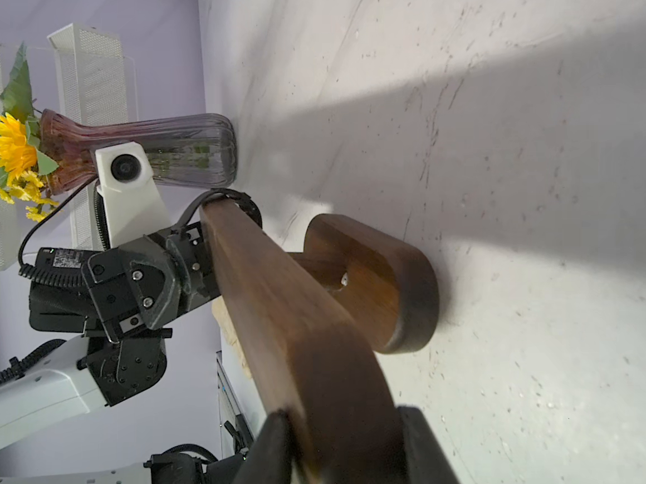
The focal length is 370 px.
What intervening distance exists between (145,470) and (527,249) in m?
0.542

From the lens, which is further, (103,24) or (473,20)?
(103,24)

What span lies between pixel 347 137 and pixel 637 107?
163 mm

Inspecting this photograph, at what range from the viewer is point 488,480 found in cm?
16.5

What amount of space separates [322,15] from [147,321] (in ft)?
0.820

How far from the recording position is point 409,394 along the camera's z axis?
0.695 feet

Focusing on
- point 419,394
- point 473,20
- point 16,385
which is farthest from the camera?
point 16,385

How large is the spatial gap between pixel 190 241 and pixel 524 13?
0.240m

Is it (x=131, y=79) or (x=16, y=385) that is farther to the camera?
(x=131, y=79)

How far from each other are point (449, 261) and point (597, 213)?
0.221 ft

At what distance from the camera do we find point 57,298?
34.7 centimetres

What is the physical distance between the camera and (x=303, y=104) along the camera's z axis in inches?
11.73

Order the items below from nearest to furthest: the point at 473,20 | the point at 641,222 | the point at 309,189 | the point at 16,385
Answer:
1. the point at 641,222
2. the point at 473,20
3. the point at 309,189
4. the point at 16,385

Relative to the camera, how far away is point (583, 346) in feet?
0.395

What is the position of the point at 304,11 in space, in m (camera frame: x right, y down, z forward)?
(-0.014, -0.167, 0.281)

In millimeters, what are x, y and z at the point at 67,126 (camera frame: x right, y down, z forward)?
(-305, -131, 459)

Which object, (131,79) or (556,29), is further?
(131,79)

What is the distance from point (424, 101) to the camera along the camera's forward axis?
0.173 metres

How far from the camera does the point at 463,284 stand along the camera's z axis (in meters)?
0.164

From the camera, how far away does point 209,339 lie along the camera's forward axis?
83.6 cm

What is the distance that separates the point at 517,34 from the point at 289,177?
0.787ft

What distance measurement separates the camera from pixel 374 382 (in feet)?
0.281

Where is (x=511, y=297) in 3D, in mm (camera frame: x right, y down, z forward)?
(73, 20, 143)
